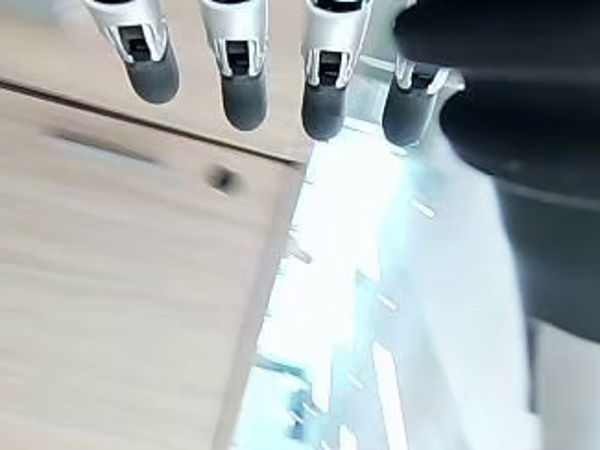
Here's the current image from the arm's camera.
### In terms of distance from the camera, does the spot at (85,242) exceed the spot at (318,107)? Write 1 for yes and 0 for no.
1

### I'd like to know the distance between the spot at (154,283) and the spot at (76,257).
Approx. 3.0 inches

### Length of the straight line joining the spot at (329,17) and the spot at (85,242)?
Approx. 17.4 inches

### The spot at (154,283) is further than the spot at (501,131) by how much?
Approx. 17.9 inches

### What's the distance to the spot at (165,233) from the camera position?
Approx. 21.1 inches

### Tell me how far into the scene the spot at (329,17) sits, measured from the camera.
Approx. 6.1 inches

### Tell me if the spot at (76,257) is beyond 41 inches from the camera. Write 1 for yes and 0 for no.
0

